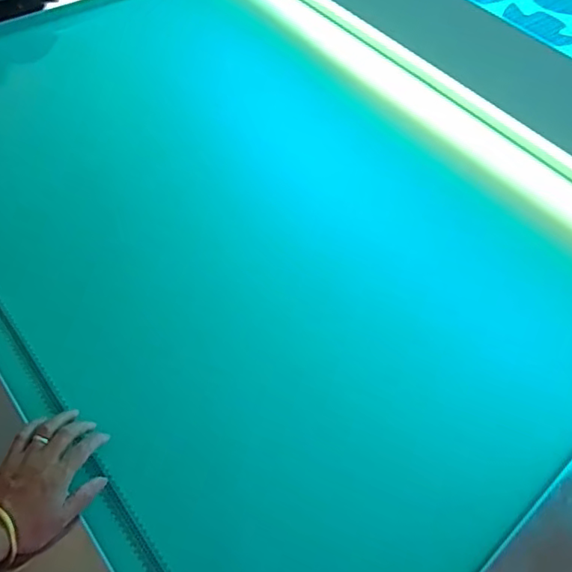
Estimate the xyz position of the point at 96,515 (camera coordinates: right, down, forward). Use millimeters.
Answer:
(-212, 252, 606)

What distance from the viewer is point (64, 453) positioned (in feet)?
1.951

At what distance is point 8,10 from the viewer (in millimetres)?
1110

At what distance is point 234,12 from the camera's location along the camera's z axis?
1241mm

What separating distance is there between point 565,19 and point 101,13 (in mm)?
1184

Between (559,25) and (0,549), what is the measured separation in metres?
1.625

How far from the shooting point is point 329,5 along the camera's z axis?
1.309 m

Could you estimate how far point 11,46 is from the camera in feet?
3.376

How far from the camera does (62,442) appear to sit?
1.965 ft

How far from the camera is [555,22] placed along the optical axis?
56.76 inches

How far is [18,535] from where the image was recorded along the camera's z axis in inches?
21.04

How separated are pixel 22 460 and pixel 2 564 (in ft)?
0.321

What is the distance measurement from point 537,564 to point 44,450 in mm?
549

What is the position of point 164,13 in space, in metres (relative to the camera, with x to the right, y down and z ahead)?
(-0.284, -0.634, 1.199)

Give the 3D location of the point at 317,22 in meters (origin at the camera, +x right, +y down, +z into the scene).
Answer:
(0.069, -0.612, 1.237)

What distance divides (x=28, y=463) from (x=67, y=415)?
7.0cm

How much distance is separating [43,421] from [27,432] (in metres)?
0.023

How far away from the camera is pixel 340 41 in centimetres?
119.0
